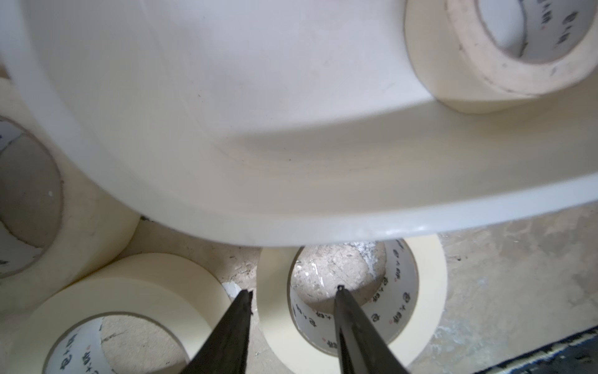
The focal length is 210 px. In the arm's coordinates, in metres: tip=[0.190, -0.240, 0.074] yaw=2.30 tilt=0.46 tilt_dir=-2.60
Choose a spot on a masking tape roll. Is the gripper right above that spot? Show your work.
Masking tape roll: pixel (158, 287)
Where the gripper would land: (292, 274)
Error right in the picture: about -0.074 m
Error up in the picture: about -0.003 m
Picture right, in the arm's axes = (cos(yaw), sin(yaw)) = (cos(2.30), sin(2.30)) = (-0.666, 0.746)
Picture up, in the arm's axes = (-sin(yaw), cos(yaw)) = (-0.746, -0.666)
Move = error right * picture right + error up * picture up = -0.074 * (-0.666, 0.746) + (-0.003) * (-0.746, -0.666) = (0.052, -0.053) m
Target = tip + move = (0.190, -0.240) + (0.052, -0.053) = (0.242, -0.293) m
Distance to move = sqrt(0.052^2 + (-0.053)^2) = 0.074 m
Lined up (within 0.02 m)? 0.074 >= 0.02, so no
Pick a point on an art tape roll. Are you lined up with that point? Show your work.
Art tape roll: pixel (495, 53)
Where the gripper would land: (292, 274)
Error right in the picture: about 0.114 m
Error up in the picture: about 0.118 m
Picture right, in the arm's axes = (cos(yaw), sin(yaw)) = (cos(2.30), sin(2.30)) = (-0.666, 0.746)
Picture up, in the arm's axes = (-sin(yaw), cos(yaw)) = (-0.746, -0.666)
Move = error right * picture right + error up * picture up = 0.114 * (-0.666, 0.746) + 0.118 * (-0.746, -0.666) = (-0.164, 0.006) m
Target = tip + move = (0.190, -0.240) + (-0.164, 0.006) = (0.026, -0.234) m
Distance to move = sqrt((-0.164)^2 + 0.006^2) = 0.164 m
Lined up (within 0.02 m)? 0.164 >= 0.02, so no
